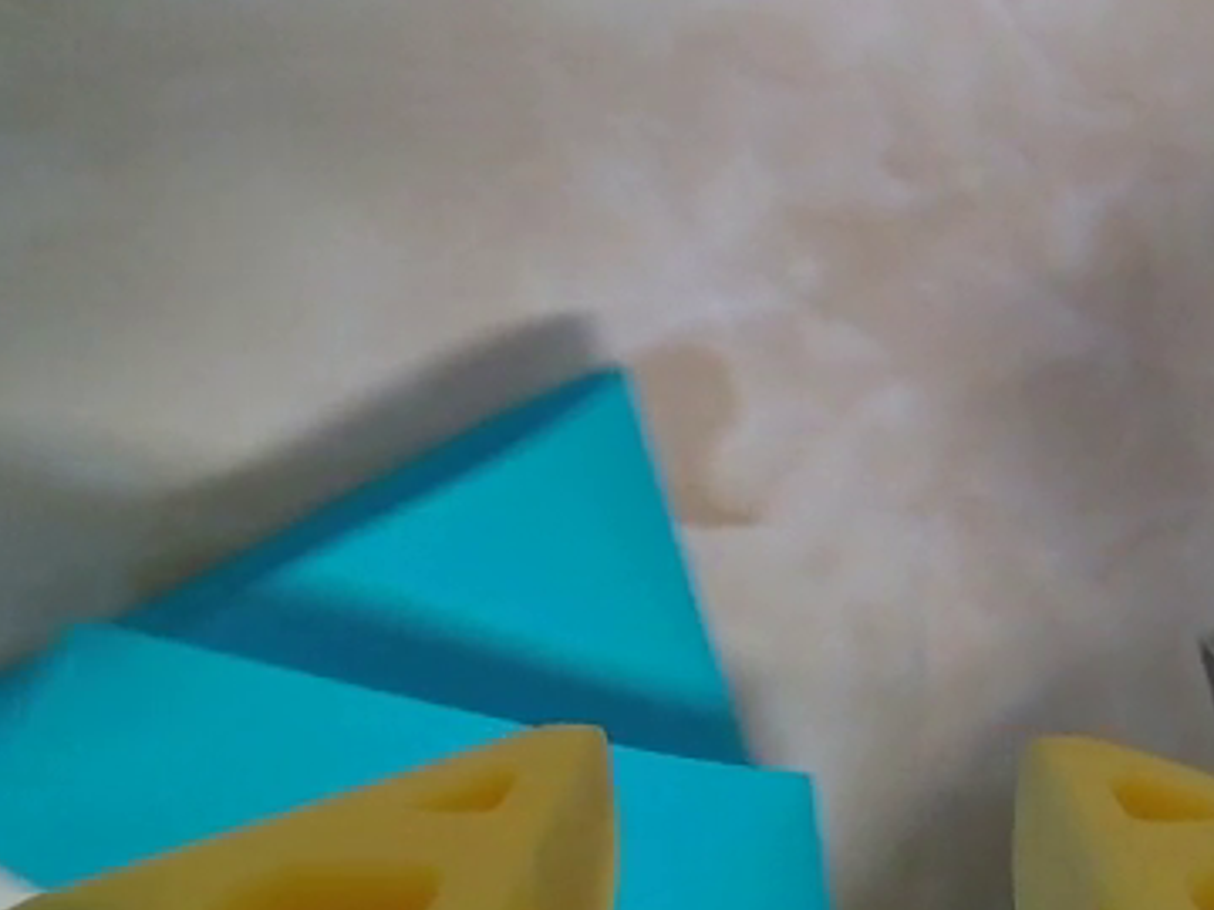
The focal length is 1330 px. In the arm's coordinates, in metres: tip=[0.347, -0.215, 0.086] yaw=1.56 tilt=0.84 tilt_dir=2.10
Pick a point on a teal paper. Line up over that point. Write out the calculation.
Teal paper: at (129, 746)
Going straight down, the gripper lands at: (406, 608)
Gap right in the image ≈ -0.027 m
Gap up in the image ≈ -0.008 m
Image right, in the arm's axes = (cos(yaw), sin(yaw)) = (cos(1.56), sin(1.56)) = (0.011, 1.000)
Image up, in the arm's axes = (-sin(yaw), cos(yaw)) = (-1.000, 0.011)
Move = gap right × image right + gap up × image up = -0.027 × (0.011, 1.000) + (-0.008) × (-1.000, 0.011) = (0.008, -0.027) m
Target = tip + move = (0.347, -0.215) + (0.008, -0.027) = (0.355, -0.242) m
Distance to move = √(0.008² + (-0.027)²) = 0.028 m
Lined up to begin with (within 0.02 m)? 0.028 ≥ 0.02, so no
